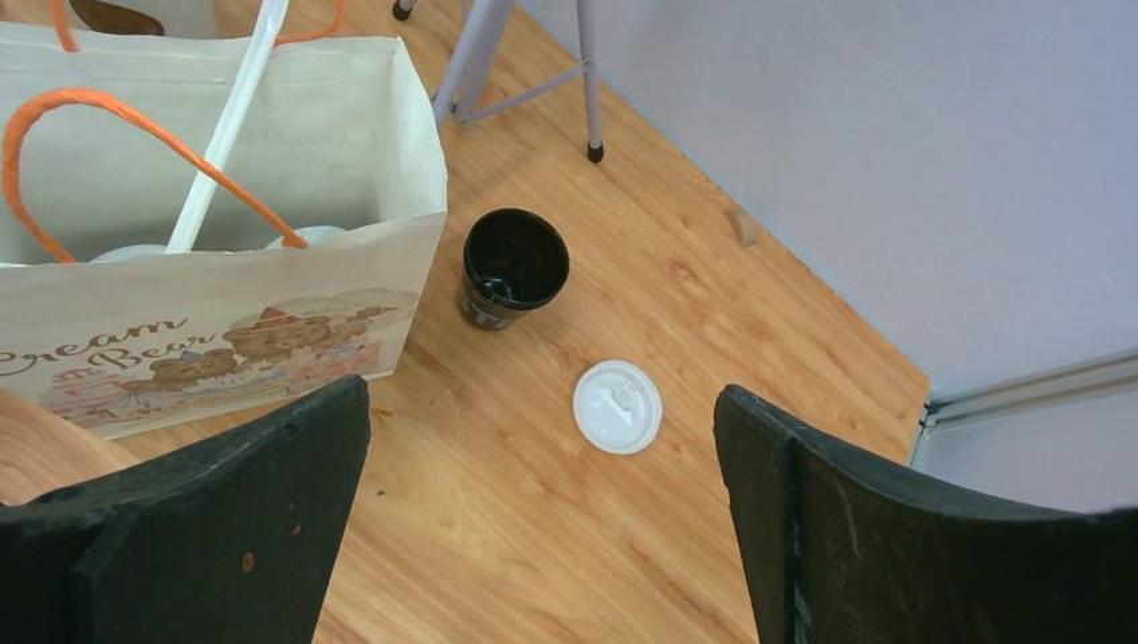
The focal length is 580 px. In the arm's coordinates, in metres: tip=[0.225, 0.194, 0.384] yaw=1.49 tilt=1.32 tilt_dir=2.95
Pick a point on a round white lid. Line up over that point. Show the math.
Round white lid: at (617, 405)
Spot straight below the gripper: (387, 517)
Offset right in the image ≈ 0.210 m
Offset up in the image ≈ 0.112 m
Image right, in the arm's axes = (cos(yaw), sin(yaw)) = (cos(1.49), sin(1.49)) = (0.081, 0.997)
Image up, in the arm's axes = (-sin(yaw), cos(yaw)) = (-0.997, 0.081)
Move = offset right × image right + offset up × image up = 0.210 × (0.081, 0.997) + 0.112 × (-0.997, 0.081) = (-0.095, 0.218) m
New position = tip + move = (0.225, 0.194) + (-0.095, 0.218) = (0.130, 0.412) m
Distance to move = √((-0.095)² + 0.218²) = 0.238 m
Lined up before the move (within 0.02 m)? 0.238 ≥ 0.02, so no
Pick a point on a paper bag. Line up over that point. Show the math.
Paper bag: at (152, 342)
Spot straight below the gripper: (387, 517)
Offset right in the image ≈ -0.144 m
Offset up in the image ≈ 0.066 m
Image right, in the arm's axes = (cos(yaw), sin(yaw)) = (cos(1.49), sin(1.49)) = (0.081, 0.997)
Image up, in the arm's axes = (-sin(yaw), cos(yaw)) = (-0.997, 0.081)
Move = offset right × image right + offset up × image up = -0.144 × (0.081, 0.997) + 0.066 × (-0.997, 0.081) = (-0.077, -0.138) m
New position = tip + move = (0.225, 0.194) + (-0.077, -0.138) = (0.148, 0.056) m
Distance to move = √((-0.077)² + (-0.138)²) = 0.158 m
Lined up before the move (within 0.02 m)? 0.158 ≥ 0.02, so no
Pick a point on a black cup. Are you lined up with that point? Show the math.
Black cup: at (515, 254)
Spot straight below the gripper: (387, 517)
Offset right in the image ≈ 0.082 m
Offset up in the image ≈ 0.227 m
Image right, in the arm's axes = (cos(yaw), sin(yaw)) = (cos(1.49), sin(1.49)) = (0.081, 0.997)
Image up, in the arm's axes = (-sin(yaw), cos(yaw)) = (-0.997, 0.081)
Move = offset right × image right + offset up × image up = 0.082 × (0.081, 0.997) + 0.227 × (-0.997, 0.081) = (-0.220, 0.100) m
New position = tip + move = (0.225, 0.194) + (-0.220, 0.100) = (0.005, 0.294) m
Distance to move = √((-0.220)² + 0.100²) = 0.242 m
Lined up (within 0.02 m)? 0.242 ≥ 0.02, so no
